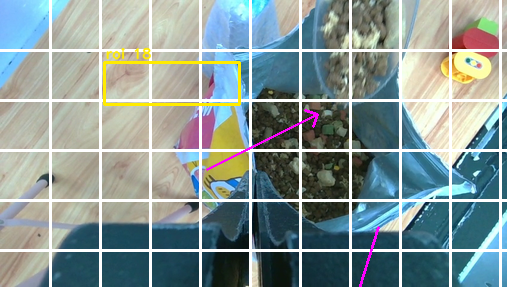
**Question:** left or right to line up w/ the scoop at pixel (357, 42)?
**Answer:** right

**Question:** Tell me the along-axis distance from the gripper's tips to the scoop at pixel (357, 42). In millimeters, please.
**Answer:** 64

